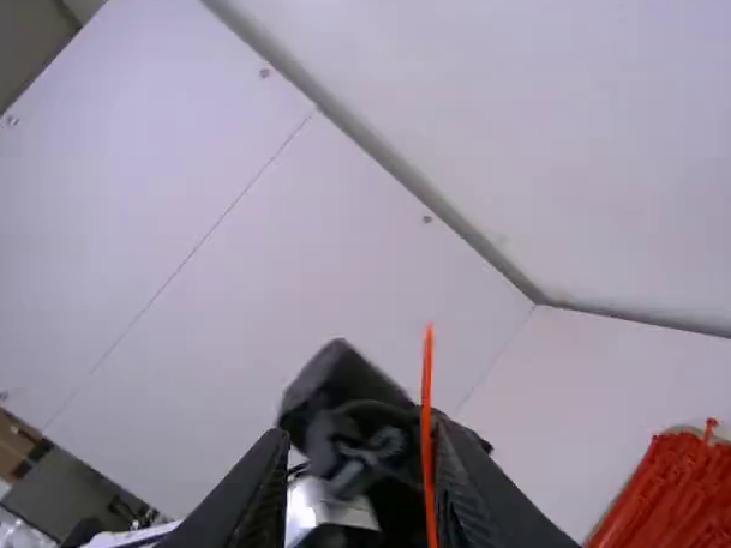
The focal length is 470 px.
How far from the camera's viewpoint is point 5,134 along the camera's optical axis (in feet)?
2.57

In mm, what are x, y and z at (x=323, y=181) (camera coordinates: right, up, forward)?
(-81, 177, 907)

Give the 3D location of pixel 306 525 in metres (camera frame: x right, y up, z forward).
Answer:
(-0.024, -0.101, 0.187)

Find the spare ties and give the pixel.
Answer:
(683,494)

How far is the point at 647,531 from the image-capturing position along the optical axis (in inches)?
19.80

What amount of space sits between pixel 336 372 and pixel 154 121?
742 millimetres

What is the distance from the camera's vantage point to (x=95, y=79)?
81.1 cm

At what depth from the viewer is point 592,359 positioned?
767 millimetres

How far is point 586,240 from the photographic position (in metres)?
0.69

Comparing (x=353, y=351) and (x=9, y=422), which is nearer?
(x=353, y=351)

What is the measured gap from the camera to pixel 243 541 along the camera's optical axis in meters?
0.06

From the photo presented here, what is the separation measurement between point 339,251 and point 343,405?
681 mm

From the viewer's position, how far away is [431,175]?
0.90 metres

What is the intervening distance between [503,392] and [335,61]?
66.8cm

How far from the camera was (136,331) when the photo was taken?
83.9cm

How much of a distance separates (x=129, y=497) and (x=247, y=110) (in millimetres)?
1571

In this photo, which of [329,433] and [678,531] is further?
[678,531]

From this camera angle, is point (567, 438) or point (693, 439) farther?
point (567, 438)
